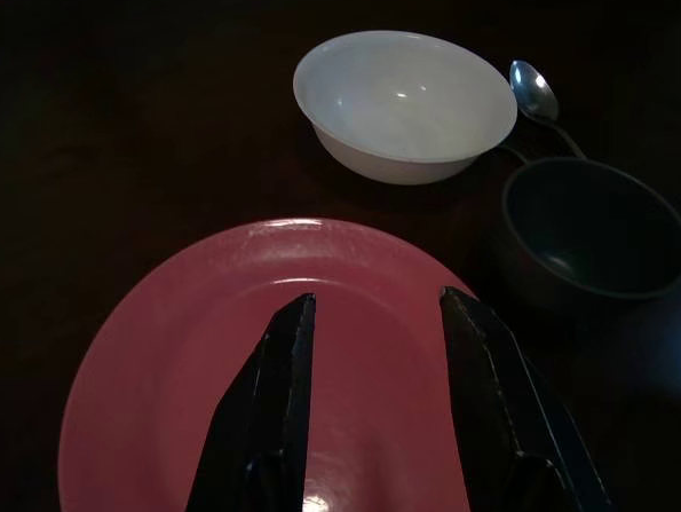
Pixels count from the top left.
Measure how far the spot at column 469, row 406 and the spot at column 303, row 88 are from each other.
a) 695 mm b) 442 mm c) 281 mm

c

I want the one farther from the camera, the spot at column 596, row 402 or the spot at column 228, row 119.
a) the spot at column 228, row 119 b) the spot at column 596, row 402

a

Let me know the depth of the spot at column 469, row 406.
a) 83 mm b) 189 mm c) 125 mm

a

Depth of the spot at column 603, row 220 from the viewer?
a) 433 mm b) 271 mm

b

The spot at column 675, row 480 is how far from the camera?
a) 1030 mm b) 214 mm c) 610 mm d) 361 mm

b

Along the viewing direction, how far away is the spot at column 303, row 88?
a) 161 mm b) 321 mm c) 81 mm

b

